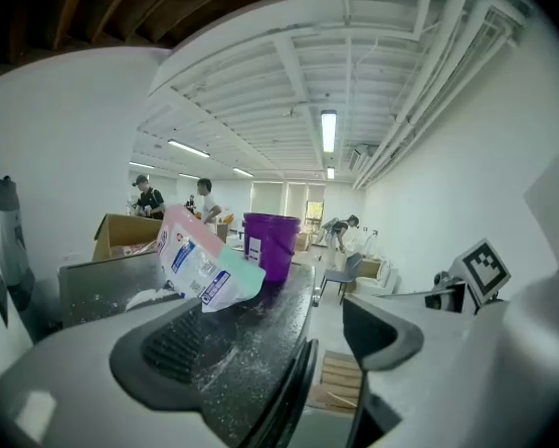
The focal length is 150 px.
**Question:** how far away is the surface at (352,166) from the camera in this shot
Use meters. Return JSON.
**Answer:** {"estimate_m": 3.33}

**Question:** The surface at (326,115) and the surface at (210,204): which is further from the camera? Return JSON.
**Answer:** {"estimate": "surface at (210,204)"}

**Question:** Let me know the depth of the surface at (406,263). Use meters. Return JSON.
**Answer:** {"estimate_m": 1.75}

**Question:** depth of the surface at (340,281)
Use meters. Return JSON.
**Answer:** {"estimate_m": 1.97}

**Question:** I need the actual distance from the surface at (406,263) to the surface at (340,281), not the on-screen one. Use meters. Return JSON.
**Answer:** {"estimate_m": 0.98}

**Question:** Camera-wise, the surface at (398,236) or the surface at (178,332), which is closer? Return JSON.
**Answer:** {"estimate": "surface at (178,332)"}

